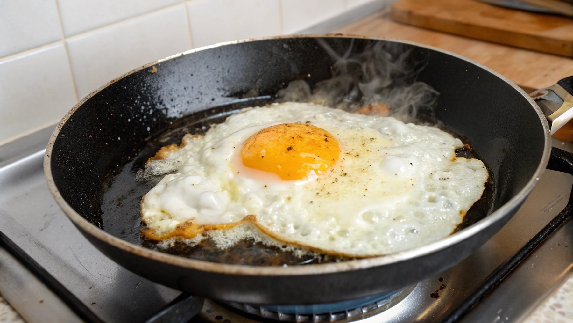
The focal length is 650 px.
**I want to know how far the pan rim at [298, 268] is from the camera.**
0.271 metres

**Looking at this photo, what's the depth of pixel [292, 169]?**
0.378 metres

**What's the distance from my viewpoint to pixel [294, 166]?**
0.378 metres

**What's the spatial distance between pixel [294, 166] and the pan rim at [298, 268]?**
0.115 metres

